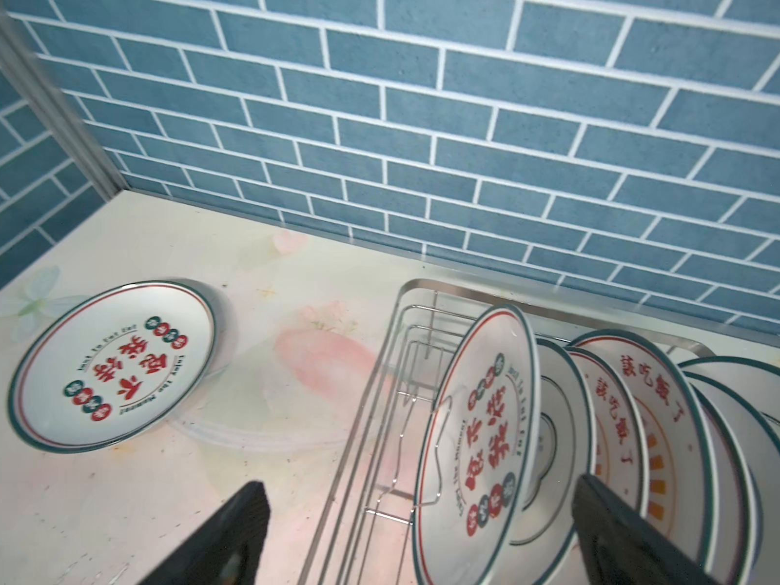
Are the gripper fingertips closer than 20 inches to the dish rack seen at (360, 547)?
yes

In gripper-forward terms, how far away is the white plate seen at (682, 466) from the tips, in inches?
roughly 2.6 inches

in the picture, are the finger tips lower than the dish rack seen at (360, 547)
no

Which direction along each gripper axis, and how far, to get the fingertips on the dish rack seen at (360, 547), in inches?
2.0 inches to the left, 9.3 inches down, 4.7 inches forward

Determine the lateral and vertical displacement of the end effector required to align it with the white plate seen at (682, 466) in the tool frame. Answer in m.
0.152 meters to the right, 0.072 meters down

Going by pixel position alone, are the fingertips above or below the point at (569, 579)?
above

